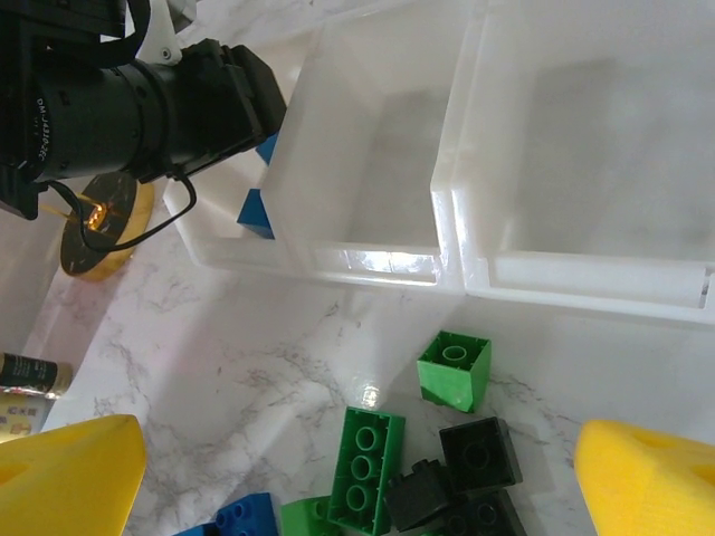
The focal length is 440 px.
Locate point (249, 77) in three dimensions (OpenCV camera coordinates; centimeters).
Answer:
(-7.0, -12.6, 28.5)

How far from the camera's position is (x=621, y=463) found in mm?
78

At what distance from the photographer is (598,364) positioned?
0.738ft

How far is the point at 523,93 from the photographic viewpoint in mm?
285

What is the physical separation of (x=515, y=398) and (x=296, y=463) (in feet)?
0.50

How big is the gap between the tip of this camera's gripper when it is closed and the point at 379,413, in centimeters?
16.7

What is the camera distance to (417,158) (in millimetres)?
329

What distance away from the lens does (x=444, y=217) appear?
22.4 cm

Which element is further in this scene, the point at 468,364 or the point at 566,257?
the point at 468,364

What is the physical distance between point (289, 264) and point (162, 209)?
25.7 centimetres

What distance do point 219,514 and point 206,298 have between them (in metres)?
0.18

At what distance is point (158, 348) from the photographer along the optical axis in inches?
16.33

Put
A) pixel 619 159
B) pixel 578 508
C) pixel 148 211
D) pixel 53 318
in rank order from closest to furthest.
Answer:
pixel 578 508 < pixel 619 159 < pixel 148 211 < pixel 53 318

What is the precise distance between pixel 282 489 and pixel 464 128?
0.834ft

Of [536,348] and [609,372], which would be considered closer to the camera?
[609,372]

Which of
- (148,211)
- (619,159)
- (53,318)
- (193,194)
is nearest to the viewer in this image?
(619,159)

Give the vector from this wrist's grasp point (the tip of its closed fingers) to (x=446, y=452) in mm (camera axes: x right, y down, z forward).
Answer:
(45, 57, 133)

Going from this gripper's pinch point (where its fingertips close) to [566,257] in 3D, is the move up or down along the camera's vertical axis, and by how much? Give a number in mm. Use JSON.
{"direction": "up", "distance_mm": 43}

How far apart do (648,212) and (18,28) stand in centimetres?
29.9

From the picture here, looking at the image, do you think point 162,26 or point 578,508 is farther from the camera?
point 162,26

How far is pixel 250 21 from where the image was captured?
1.754ft

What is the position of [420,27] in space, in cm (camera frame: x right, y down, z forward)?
(4.2, -16.1, 28.7)

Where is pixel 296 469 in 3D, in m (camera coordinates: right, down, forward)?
(-0.041, 0.134, 0.295)

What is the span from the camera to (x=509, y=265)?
22.3 centimetres

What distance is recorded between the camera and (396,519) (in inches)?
8.66

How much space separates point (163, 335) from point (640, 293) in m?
0.39

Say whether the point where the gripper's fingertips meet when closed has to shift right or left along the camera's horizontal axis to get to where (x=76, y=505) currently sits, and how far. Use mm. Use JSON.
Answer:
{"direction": "left", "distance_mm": 48}
